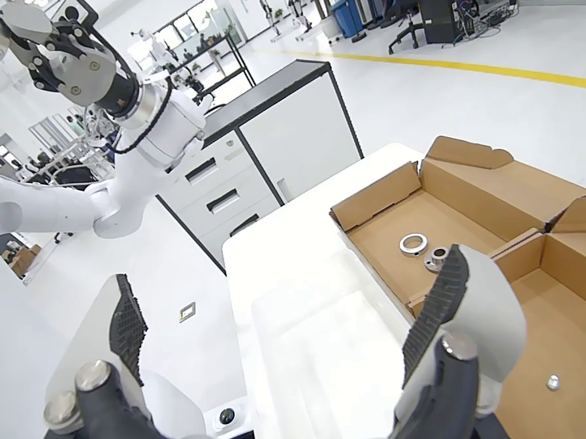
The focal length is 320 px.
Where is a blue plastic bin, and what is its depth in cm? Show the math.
Position in the image: (348, 17)
Edge pixels: (341, 0), (356, 33)
Size in pixels = √((356 - 341)² + (33 - 0)²) = 36 px
Actual size ≈ 47.8 cm
Distance from the camera = focal length × actual size / size in pixels = 320 × 47.8 / 36 = 424.9 cm
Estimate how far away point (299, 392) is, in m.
0.49
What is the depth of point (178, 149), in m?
0.51
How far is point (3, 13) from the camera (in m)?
0.28
